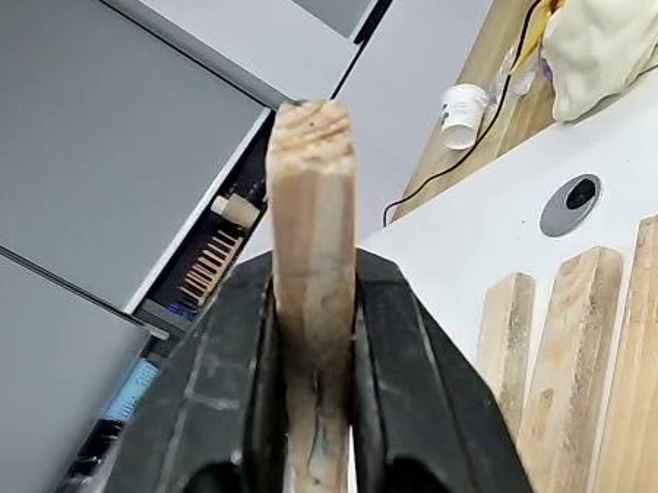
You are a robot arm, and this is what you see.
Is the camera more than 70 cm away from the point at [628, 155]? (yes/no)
No
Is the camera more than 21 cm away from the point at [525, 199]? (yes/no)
Yes
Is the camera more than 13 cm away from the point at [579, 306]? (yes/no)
Yes
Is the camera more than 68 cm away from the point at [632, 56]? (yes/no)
No
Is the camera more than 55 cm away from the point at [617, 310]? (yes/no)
No
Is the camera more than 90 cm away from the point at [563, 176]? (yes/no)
No
